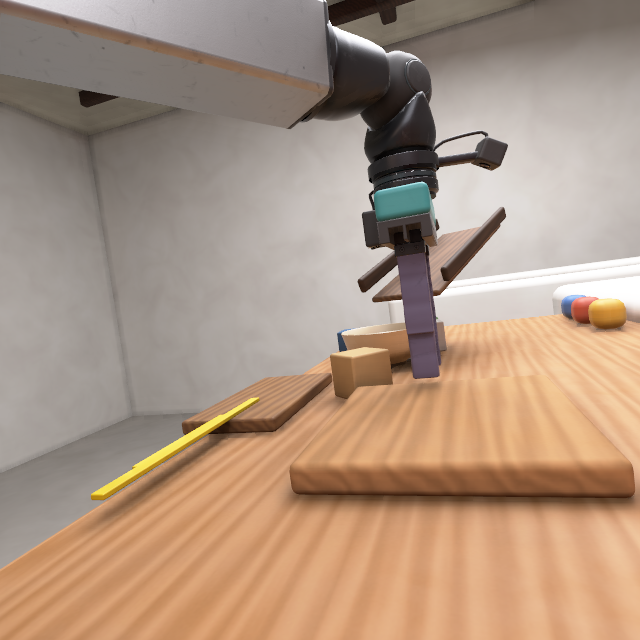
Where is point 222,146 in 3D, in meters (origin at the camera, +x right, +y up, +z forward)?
(-0.830, 1.477, 3.670)

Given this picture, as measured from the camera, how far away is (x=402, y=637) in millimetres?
145

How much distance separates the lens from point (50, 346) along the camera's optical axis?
3.448m

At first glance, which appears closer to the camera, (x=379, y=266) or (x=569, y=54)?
(x=379, y=266)

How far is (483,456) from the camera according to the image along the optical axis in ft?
0.765

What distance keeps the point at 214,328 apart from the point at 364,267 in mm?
1454

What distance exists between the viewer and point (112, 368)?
13.238 ft

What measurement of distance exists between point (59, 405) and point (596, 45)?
184.21 inches

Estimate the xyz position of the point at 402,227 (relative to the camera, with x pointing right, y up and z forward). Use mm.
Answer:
(72, 81, 376)

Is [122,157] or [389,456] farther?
[122,157]

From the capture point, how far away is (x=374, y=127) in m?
0.433

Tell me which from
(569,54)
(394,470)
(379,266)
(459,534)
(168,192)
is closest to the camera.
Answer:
(459,534)

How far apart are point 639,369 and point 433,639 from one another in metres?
0.418

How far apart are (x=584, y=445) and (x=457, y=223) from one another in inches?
125.08

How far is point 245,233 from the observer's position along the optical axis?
368.3 cm

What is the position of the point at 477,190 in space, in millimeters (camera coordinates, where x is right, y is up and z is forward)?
(1141, 938, 3123)

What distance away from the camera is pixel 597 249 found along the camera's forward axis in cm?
293.9

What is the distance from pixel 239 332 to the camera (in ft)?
12.422

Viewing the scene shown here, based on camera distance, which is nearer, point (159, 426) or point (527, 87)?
point (527, 87)

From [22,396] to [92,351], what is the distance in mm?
733

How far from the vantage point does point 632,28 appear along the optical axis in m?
2.770

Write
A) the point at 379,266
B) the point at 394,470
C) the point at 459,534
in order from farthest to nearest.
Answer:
the point at 379,266
the point at 394,470
the point at 459,534

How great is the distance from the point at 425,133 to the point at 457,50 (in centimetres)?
331.6
